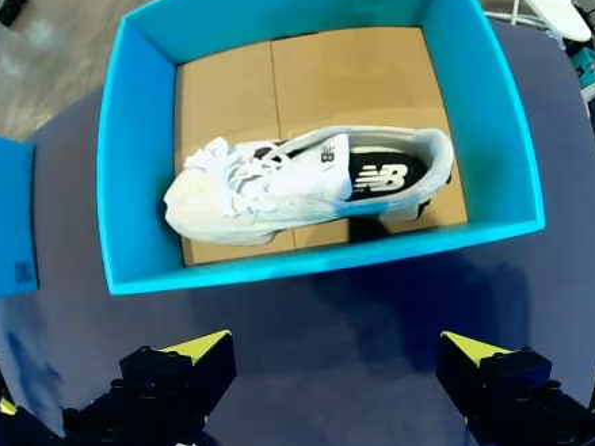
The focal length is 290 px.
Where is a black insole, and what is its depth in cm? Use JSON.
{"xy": [380, 174], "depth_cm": 27.6}
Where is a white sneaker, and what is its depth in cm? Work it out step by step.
Location: (239, 194)
Opposite edges: (304, 134), (313, 222)
Apparent size = sqrt((313 - 304)**2 + (222 - 134)**2) = 88 px
True size ~ 7.3 cm
Distance from the camera = focal length * true size / apparent size = 290 * 7.3 / 88 = 24.1 cm
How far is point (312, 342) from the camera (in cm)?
32.7
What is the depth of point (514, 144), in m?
0.21
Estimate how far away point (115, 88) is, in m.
0.19
